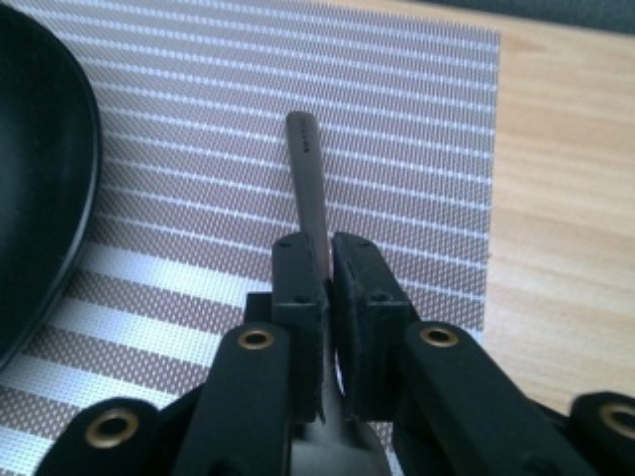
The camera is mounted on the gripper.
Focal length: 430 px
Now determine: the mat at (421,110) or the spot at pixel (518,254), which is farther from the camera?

The mat at (421,110).

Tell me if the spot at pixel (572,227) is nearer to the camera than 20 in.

Yes.

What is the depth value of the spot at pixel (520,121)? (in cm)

20.0 cm.

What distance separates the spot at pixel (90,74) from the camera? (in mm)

198 mm.

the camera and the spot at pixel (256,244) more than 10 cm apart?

Yes.

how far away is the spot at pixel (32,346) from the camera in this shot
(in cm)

14.6 cm.

